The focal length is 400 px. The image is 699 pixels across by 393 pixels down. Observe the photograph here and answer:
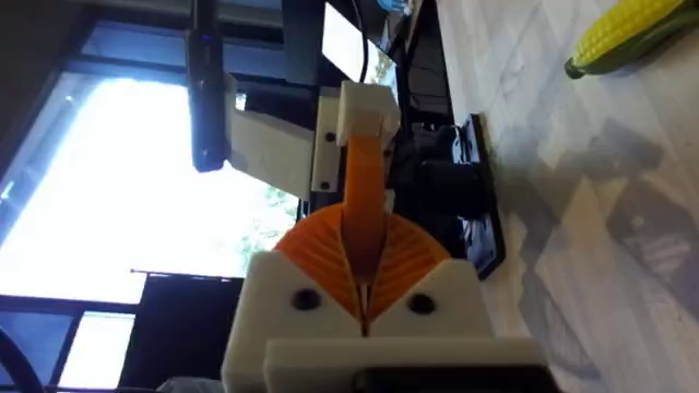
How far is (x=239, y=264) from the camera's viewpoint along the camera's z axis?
7.842ft

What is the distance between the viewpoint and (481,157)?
0.463 metres

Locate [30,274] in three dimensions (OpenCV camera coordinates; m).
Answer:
(-1.739, 0.450, 2.136)

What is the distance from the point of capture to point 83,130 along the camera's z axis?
2680 millimetres

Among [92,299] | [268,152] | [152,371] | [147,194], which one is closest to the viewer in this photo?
[268,152]

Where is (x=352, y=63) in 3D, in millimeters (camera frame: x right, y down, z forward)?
(-7, -336, 1058)

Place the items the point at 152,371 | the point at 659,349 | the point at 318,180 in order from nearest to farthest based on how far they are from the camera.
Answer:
the point at 659,349
the point at 318,180
the point at 152,371

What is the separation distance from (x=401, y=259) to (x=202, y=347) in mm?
1692

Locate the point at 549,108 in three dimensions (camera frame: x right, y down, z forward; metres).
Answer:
(0.169, -0.071, 0.346)

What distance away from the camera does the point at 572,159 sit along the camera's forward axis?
1.007ft

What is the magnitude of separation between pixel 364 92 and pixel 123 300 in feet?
7.721

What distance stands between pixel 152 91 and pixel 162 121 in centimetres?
31.2

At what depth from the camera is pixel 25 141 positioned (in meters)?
2.422

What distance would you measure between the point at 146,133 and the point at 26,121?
0.649 meters

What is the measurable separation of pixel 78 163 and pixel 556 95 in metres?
2.934

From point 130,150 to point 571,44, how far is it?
2.887m

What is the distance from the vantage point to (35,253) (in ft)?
7.214

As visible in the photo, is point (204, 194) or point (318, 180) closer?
point (318, 180)

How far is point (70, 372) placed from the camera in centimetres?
188.6

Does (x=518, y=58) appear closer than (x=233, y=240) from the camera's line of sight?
Yes

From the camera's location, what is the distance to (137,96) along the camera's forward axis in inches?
114.86

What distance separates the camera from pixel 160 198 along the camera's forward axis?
2.522 metres

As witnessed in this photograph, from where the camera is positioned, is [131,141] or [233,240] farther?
[131,141]
